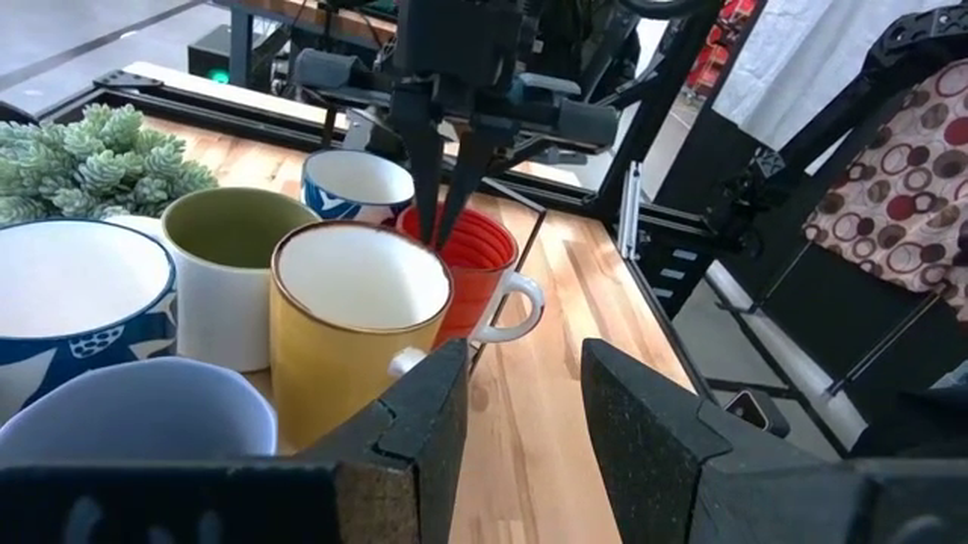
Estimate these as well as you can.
Operator: Relative to my fingertips, how far to the side is the blue-patterned white mug at (85, 271)? Report lengths in inches. Round it.
Robot: 8 to the left
Operator: Say whether the red mug at (478, 254) is less than 5 inches from the pincer tips.
Robot: No.
Operator: How much approach distance remains between the fingertips and the blue-patterned white mug at (85, 271)? Report lengths in inches. Round it. Number only.
Robot: 4
